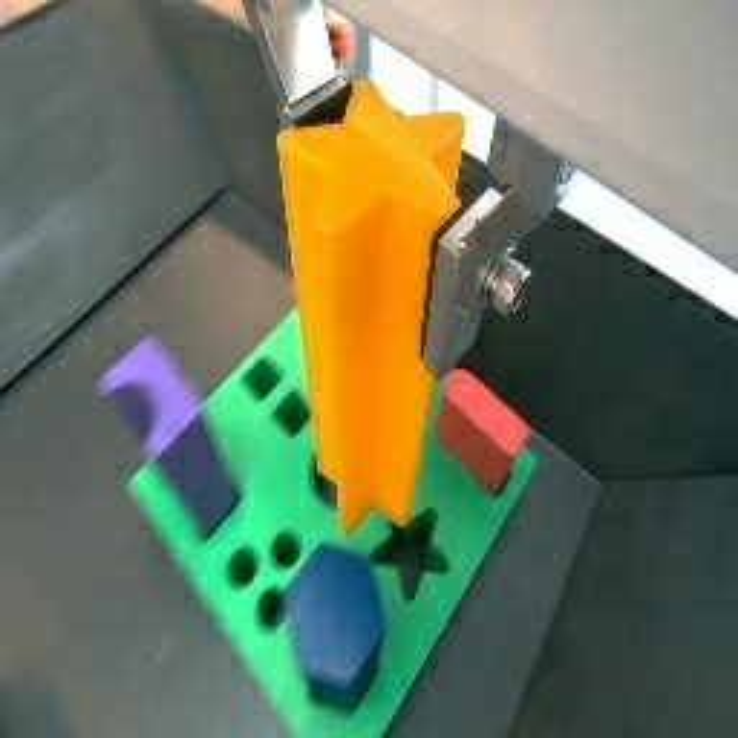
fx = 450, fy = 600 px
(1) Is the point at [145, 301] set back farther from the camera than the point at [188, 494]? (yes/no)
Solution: Yes.
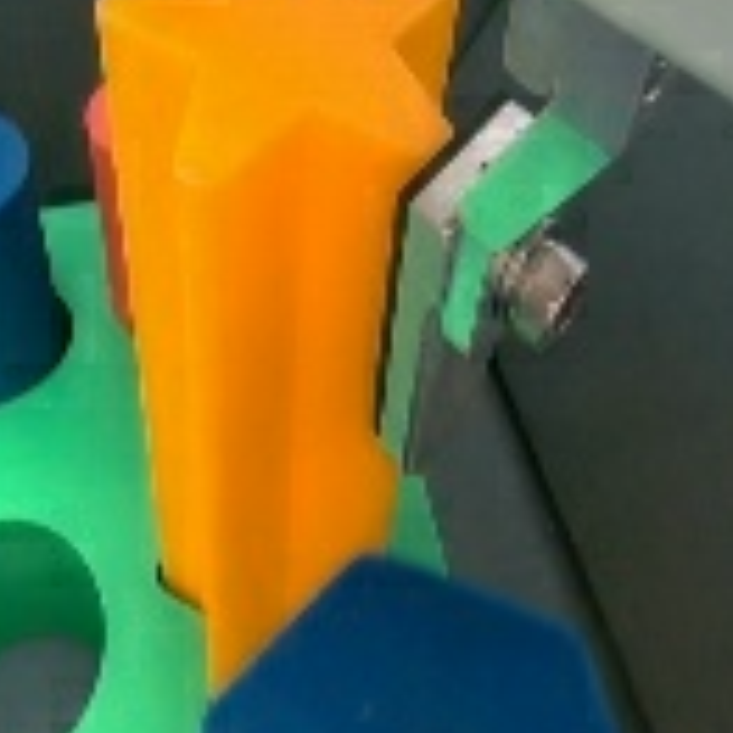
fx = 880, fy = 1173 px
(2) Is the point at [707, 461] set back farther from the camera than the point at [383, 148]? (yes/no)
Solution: Yes.
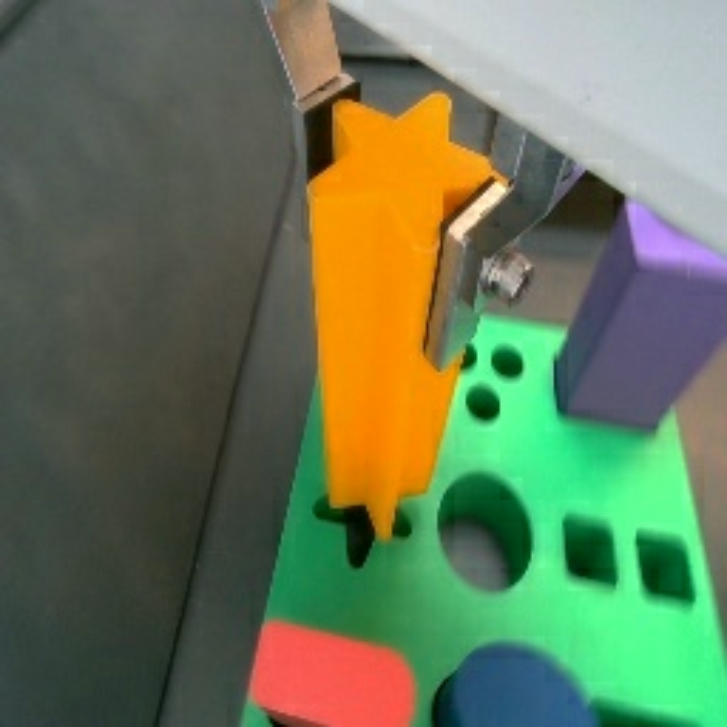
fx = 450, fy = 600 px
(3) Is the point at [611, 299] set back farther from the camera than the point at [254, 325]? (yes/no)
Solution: No.
